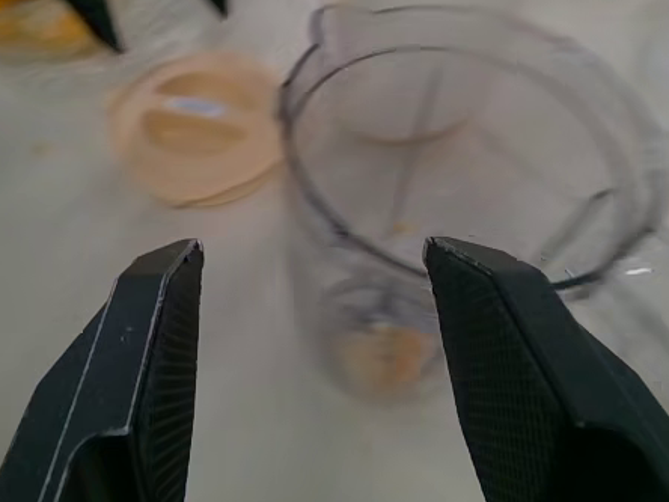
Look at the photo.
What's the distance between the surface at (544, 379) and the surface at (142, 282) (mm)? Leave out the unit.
48
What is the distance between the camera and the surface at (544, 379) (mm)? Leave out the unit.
65
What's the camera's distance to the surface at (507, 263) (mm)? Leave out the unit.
83
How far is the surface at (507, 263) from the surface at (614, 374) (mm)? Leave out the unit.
21
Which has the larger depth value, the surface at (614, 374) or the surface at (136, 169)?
surface at (136, 169)
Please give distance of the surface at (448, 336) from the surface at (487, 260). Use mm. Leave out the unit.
17
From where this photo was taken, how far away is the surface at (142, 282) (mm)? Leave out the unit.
74
